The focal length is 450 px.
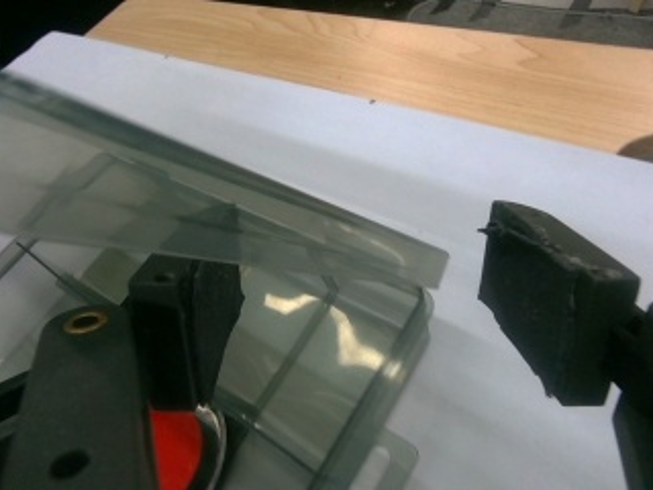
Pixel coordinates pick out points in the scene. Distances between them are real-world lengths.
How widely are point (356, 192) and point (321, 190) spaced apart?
0.020 meters

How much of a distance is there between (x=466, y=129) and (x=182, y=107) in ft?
0.655

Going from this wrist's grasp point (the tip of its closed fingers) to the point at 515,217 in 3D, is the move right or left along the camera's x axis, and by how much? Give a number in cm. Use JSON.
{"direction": "right", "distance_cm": 3.0}

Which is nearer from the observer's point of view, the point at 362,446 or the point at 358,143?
the point at 362,446

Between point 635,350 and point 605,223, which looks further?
point 605,223

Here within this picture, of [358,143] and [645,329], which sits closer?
[645,329]

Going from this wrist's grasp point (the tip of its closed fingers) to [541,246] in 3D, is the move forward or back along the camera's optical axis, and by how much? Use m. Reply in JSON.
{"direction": "back", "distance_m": 0.031}

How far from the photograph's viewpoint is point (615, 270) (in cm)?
7.1

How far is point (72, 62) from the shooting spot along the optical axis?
41.4cm

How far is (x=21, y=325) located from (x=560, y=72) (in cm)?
33.5

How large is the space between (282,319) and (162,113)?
0.666 ft

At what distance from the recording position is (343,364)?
7.08 inches

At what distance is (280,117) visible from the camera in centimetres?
27.9

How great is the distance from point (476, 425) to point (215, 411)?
100 millimetres

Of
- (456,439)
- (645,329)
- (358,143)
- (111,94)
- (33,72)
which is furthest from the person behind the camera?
(33,72)

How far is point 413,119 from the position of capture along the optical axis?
245 millimetres

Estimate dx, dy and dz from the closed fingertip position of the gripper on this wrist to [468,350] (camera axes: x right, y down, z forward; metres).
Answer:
(0.045, 0.034, 0.059)

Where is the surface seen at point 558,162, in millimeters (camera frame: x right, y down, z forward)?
(107, -38, 204)

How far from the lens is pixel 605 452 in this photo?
0.141 m

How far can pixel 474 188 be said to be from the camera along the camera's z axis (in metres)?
0.209

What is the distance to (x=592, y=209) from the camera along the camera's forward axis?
0.186 meters

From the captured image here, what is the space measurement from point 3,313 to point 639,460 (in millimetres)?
264

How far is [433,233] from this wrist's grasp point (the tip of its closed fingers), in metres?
0.099

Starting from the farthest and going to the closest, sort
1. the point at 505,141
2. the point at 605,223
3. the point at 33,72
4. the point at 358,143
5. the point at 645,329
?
the point at 33,72
the point at 358,143
the point at 505,141
the point at 605,223
the point at 645,329

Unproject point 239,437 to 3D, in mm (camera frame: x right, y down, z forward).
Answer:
(-34, 77, 176)

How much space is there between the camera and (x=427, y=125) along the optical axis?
239 millimetres

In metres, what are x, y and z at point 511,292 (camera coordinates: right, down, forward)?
(0.038, 0.010, 0.091)
